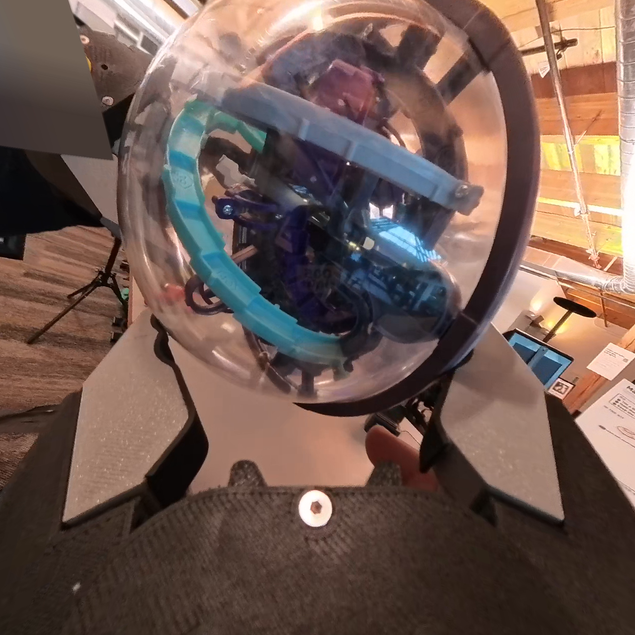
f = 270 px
### How much further from the lens than point x=444, y=275 is point x=607, y=239?
402.8 cm

### How much further from the lens than point x=380, y=296 is point x=602, y=163?
314.1 cm

### What distance is point x=191, y=451 from the camera at?
6.7 cm

### How far do you reckon point x=444, y=275 is from point x=191, y=451?
7.9 cm

